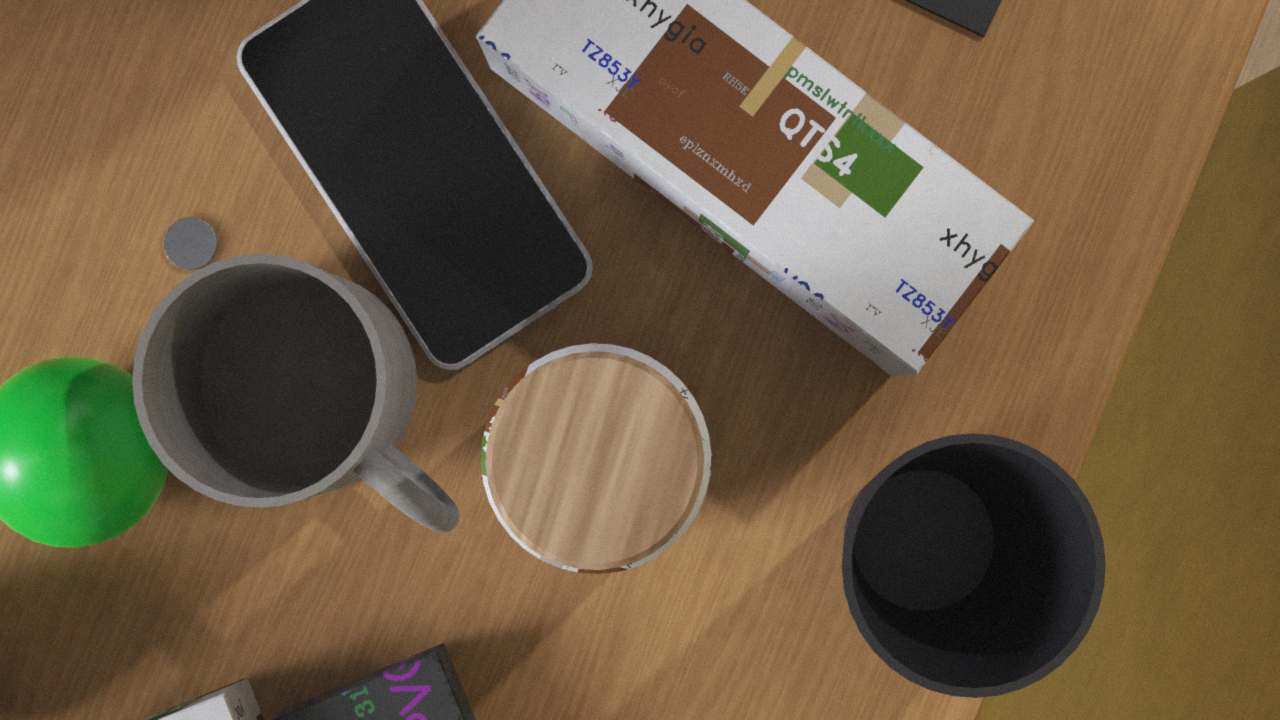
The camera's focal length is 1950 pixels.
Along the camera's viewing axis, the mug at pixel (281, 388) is 711 mm out.
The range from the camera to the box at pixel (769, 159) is 650 mm.
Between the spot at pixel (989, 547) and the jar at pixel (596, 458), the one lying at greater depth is the spot at pixel (989, 547).
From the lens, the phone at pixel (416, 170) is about 709 mm away.
